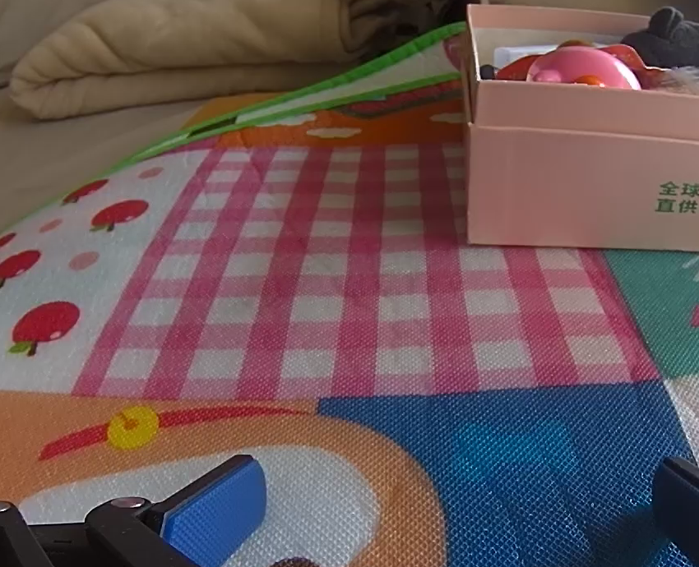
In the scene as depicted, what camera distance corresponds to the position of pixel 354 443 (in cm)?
16.8

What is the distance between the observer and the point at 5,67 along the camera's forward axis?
106.2 cm

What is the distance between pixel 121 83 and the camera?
0.68m

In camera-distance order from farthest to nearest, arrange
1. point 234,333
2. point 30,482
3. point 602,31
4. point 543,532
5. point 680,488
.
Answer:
point 602,31 > point 234,333 > point 30,482 > point 543,532 > point 680,488

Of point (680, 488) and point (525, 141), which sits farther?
point (525, 141)

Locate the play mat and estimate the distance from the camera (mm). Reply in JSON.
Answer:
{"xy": [321, 286], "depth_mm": 232}

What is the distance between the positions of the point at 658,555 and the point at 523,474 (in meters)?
0.04

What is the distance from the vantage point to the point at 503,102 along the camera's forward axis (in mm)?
209

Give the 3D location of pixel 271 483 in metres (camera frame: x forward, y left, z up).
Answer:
(0.158, 0.022, -0.053)

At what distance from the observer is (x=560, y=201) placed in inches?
8.90

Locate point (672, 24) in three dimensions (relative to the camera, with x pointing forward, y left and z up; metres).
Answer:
(0.290, -0.175, 0.151)

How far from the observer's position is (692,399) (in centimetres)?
16.4

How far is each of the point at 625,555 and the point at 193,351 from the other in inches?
5.87

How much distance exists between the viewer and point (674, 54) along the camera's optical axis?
0.29 m

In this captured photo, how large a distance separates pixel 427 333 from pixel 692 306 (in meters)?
0.10

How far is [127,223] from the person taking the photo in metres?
0.28

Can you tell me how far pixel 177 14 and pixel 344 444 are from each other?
62.4 centimetres

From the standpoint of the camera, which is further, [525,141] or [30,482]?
[525,141]
